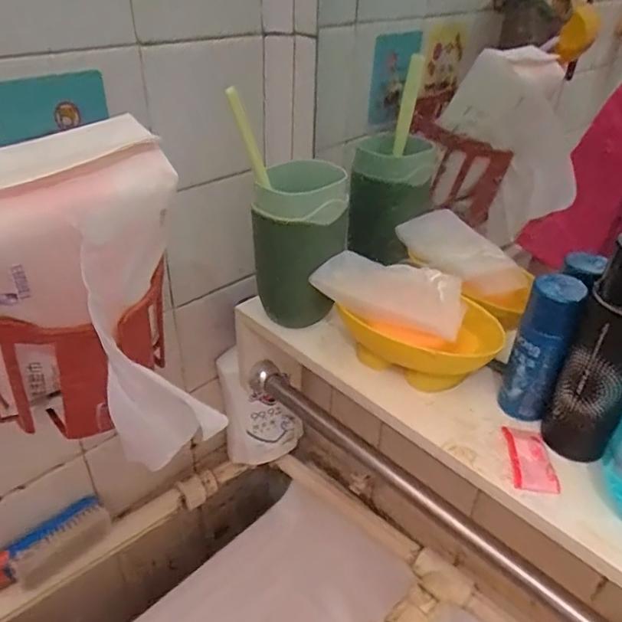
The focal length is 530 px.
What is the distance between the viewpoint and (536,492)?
0.305m

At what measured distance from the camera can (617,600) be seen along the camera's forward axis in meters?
0.406

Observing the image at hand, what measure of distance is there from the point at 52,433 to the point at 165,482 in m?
0.173

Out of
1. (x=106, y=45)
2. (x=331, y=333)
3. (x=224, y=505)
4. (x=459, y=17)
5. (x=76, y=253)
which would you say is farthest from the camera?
(x=224, y=505)

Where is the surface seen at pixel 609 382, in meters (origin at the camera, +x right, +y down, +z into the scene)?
(0.162, 0.039, 0.287)

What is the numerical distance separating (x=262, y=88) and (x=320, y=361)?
24.0cm

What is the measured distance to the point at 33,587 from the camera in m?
0.458

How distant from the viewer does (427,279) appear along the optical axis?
0.358 metres

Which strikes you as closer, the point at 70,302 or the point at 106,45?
the point at 70,302

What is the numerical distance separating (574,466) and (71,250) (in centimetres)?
30.3

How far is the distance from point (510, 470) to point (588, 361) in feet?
0.266

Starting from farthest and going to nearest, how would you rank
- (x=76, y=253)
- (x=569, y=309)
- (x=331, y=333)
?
(x=331, y=333), (x=569, y=309), (x=76, y=253)

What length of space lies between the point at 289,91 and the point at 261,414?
32.3cm

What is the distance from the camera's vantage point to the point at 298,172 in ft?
1.341

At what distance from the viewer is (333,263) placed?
388 millimetres

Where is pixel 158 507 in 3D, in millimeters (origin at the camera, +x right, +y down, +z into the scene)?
(-159, 204, 548)

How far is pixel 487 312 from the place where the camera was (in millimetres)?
379

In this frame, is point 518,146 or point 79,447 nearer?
point 79,447

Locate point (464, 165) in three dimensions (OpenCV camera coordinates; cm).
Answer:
(15.9, -15.0, 54.6)

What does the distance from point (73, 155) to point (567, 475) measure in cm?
31.8

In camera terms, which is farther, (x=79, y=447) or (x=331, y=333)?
(x=79, y=447)

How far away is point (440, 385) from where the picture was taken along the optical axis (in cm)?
37.8

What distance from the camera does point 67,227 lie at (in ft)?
0.746
